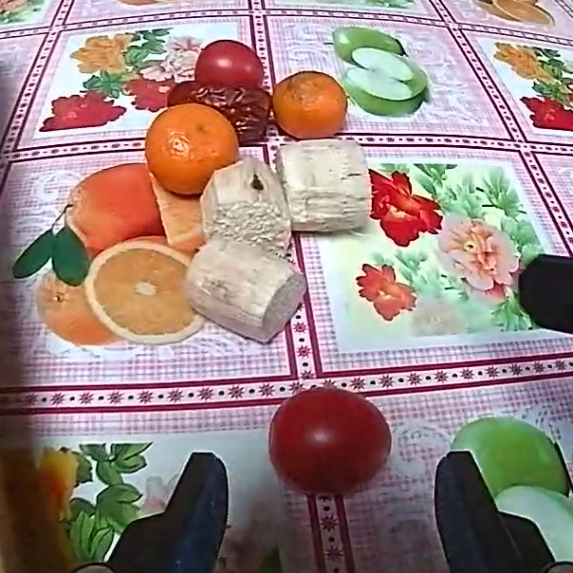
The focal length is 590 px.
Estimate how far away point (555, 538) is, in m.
0.16
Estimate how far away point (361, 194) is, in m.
0.20
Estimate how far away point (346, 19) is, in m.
0.32
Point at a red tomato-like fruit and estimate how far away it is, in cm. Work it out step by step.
Location: (329, 438)
Edge pixels: (270, 436), (390, 444)
Size in the image = sqrt((390 - 270)^2 + (444 - 436)^2) = 120 px
Physical size: about 3.2 cm
Depth = focal length * physical size / size in the image = 590 * 3.2 / 120 = 15.7 cm
